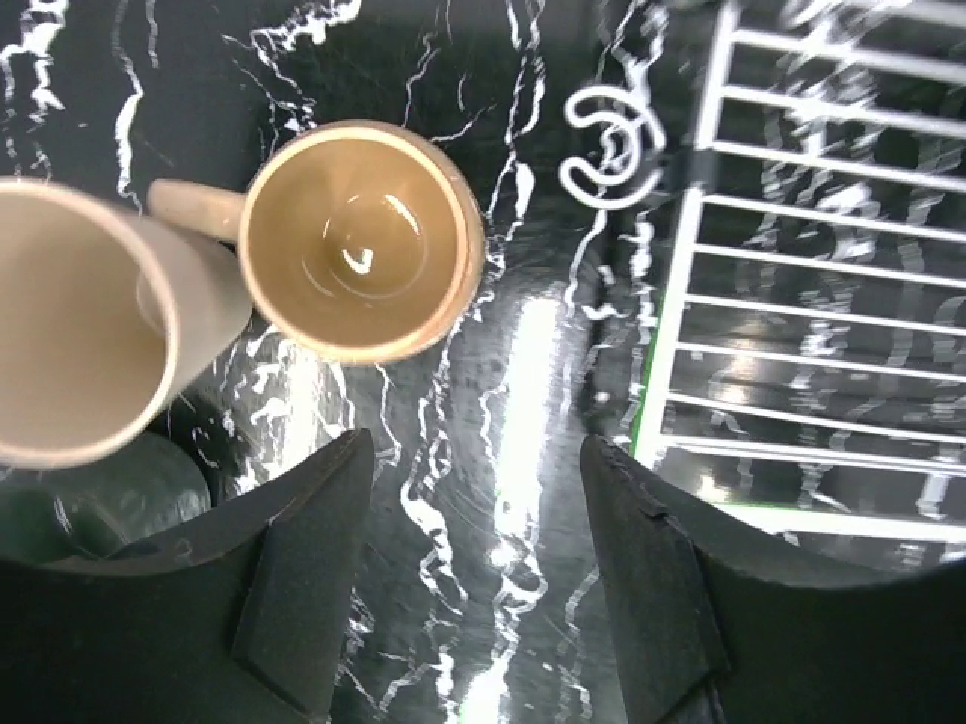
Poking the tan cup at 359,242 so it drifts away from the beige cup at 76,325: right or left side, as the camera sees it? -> left
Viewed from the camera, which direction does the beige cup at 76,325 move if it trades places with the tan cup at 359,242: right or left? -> right
